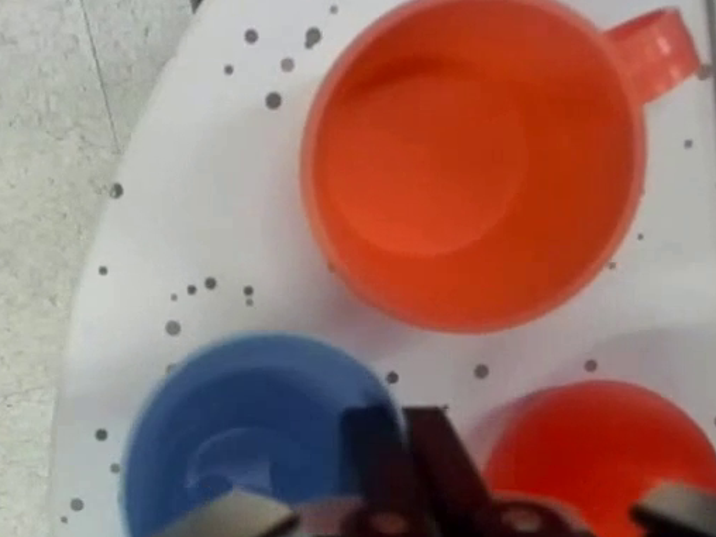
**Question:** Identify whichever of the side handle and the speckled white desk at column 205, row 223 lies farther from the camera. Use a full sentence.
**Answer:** Depth comparison of the side handle and the speckled white desk: the farther is the speckled white desk.

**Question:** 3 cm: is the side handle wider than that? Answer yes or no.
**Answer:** No

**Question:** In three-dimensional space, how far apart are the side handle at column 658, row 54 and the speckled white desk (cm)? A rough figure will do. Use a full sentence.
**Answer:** Going straight from the side handle to the speckled white desk covers 9 cm.

